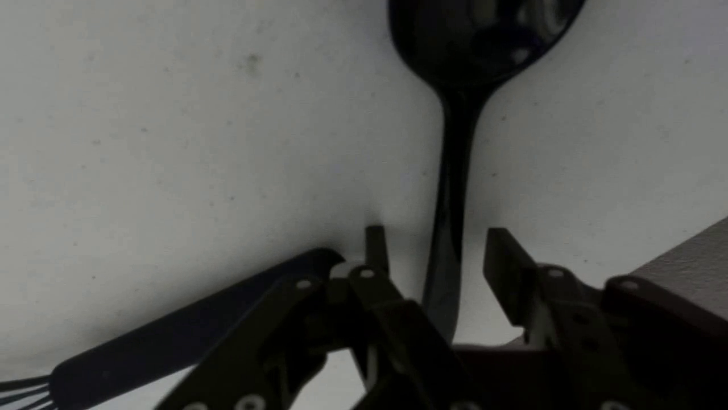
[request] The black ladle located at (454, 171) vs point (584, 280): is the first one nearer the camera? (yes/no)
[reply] yes
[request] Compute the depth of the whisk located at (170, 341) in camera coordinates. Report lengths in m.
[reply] 0.156 m
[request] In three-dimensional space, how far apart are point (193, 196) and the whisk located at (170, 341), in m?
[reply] 0.057 m
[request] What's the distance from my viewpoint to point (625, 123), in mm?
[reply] 152 mm
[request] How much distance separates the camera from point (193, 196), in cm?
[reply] 14.4 cm
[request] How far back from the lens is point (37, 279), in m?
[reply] 0.156 m
